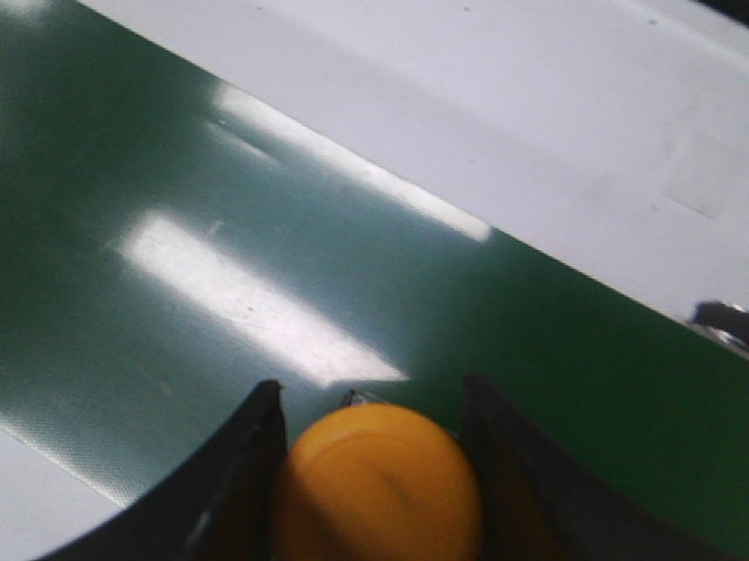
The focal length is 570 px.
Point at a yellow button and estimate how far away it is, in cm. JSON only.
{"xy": [377, 484], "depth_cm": 9.4}
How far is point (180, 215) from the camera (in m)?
0.216
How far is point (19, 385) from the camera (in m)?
0.203
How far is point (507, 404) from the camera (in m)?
0.101
